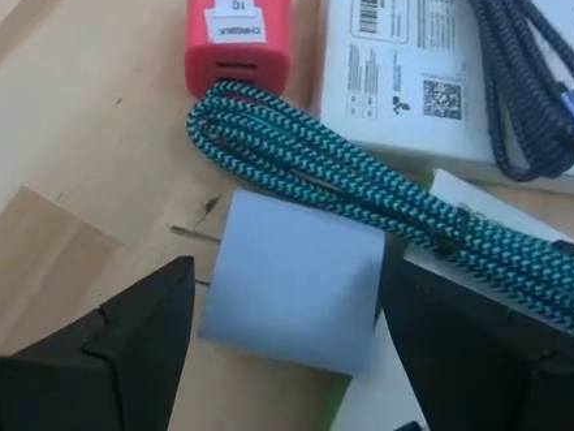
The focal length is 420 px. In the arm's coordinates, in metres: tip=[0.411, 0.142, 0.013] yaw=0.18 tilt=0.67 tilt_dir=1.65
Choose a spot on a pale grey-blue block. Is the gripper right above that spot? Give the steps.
Pale grey-blue block: at (294, 281)
Where the gripper would land: (286, 273)
Gap right in the image ≈ 0.002 m
Gap up in the image ≈ -0.002 m
Image right, in the arm's axes = (cos(yaw), sin(yaw)) = (cos(0.18), sin(0.18)) = (0.984, 0.179)
Image up, in the arm's axes = (-sin(yaw), cos(yaw)) = (-0.179, 0.984)
Move = gap right · image right + gap up · image up = 0.002 · (0.984, 0.179) + (-0.002) · (-0.179, 0.984) = (0.002, -0.002) m
Goal = tip + move = (0.411, 0.142) + (0.002, -0.002) = (0.413, 0.140) m
Distance to move = √(0.002² + (-0.002)²) = 0.003 m
Lined up (within 0.02 m)? 0.003 < 0.02, so yes
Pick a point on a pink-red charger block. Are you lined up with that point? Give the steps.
Pink-red charger block: at (237, 27)
Where the gripper would land: (286, 273)
Gap right in the image ≈ -0.015 m
Gap up in the image ≈ 0.069 m
Image right, in the arm's axes = (cos(yaw), sin(yaw)) = (cos(0.18), sin(0.18)) = (0.984, 0.179)
Image up, in the arm's axes = (-sin(yaw), cos(yaw)) = (-0.179, 0.984)
Move = gap right · image right + gap up · image up = -0.015 · (0.984, 0.179) + 0.069 · (-0.179, 0.984) = (-0.027, 0.065) m
Goal = tip + move = (0.411, 0.142) + (-0.027, 0.065) = (0.384, 0.207) m
Distance to move = √((-0.027)² + 0.065²) = 0.070 m
Lined up (within 0.02 m)? 0.070 ≥ 0.02, so no
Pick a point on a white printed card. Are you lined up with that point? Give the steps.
White printed card: at (418, 52)
Where the gripper would land: (286, 273)
Gap right in the image ≈ 0.043 m
Gap up in the image ≈ 0.070 m
Image right, in the arm's axes = (cos(yaw), sin(yaw)) = (cos(0.18), sin(0.18)) = (0.984, 0.179)
Image up, in the arm's axes = (-sin(yaw), cos(yaw)) = (-0.179, 0.984)
Move = gap right · image right + gap up · image up = 0.043 · (0.984, 0.179) + 0.070 · (-0.179, 0.984) = (0.030, 0.077) m
Goal = tip + move = (0.411, 0.142) + (0.030, 0.077) = (0.441, 0.219) m
Distance to move = √(0.030² + 0.077²) = 0.083 m
Lined up (within 0.02 m)? 0.083 ≥ 0.02, so no
